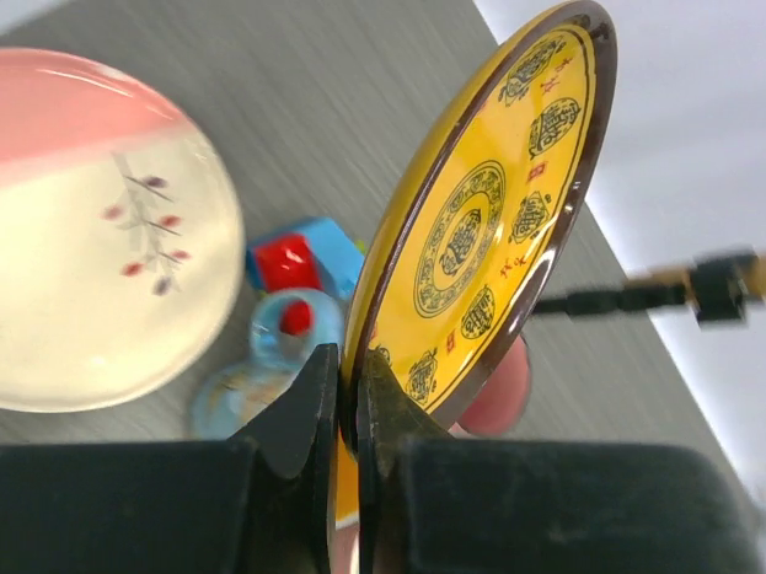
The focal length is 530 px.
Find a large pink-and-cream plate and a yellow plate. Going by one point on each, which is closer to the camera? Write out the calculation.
Large pink-and-cream plate: pixel (37, 239), depth ≈ 30.6 cm
Yellow plate: pixel (486, 203), depth ≈ 17.8 cm
Compare the depths: 17.8 < 30.6
Closer: yellow plate
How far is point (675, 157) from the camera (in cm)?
58.6
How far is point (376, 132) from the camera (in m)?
0.47
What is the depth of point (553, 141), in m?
0.18
